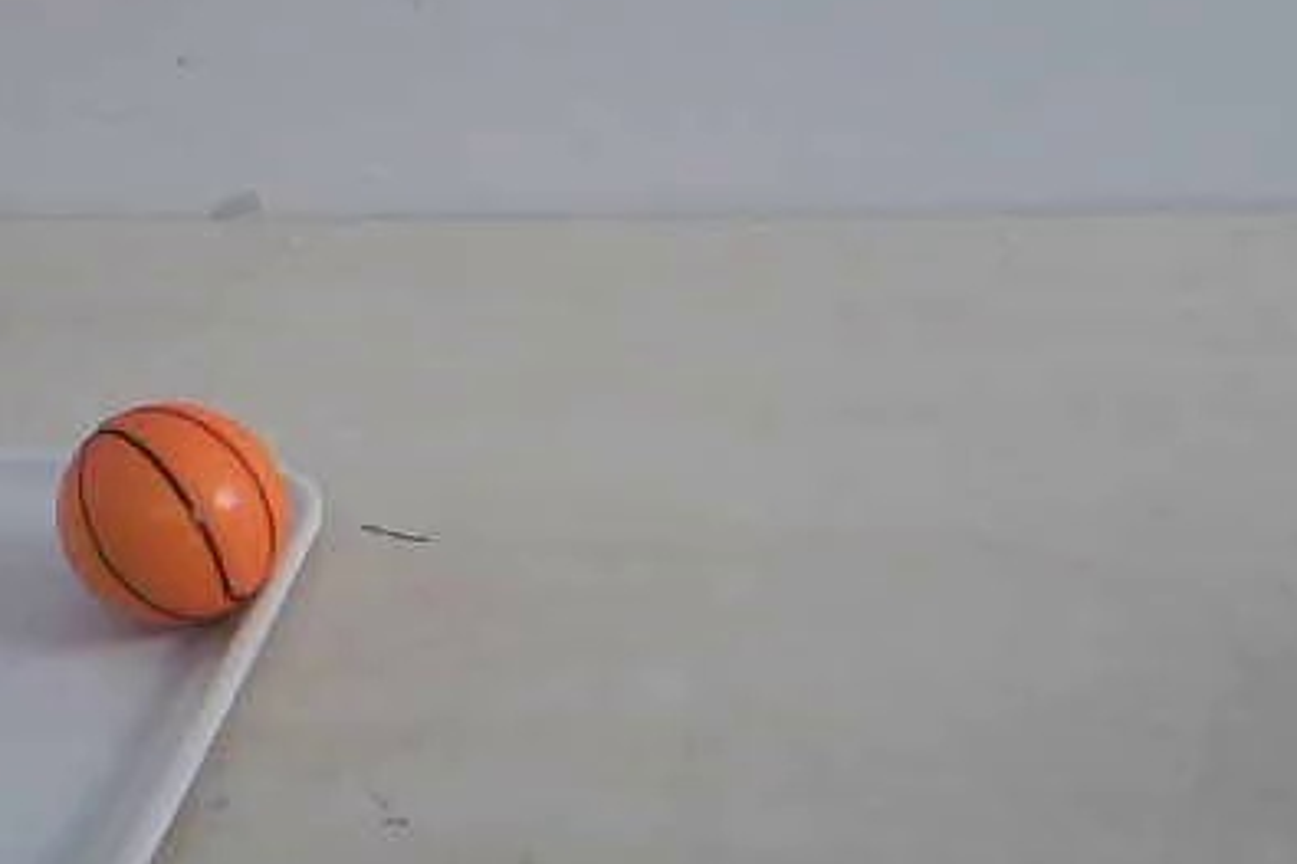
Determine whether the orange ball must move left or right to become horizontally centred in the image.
right
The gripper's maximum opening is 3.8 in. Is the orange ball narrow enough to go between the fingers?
Yes.
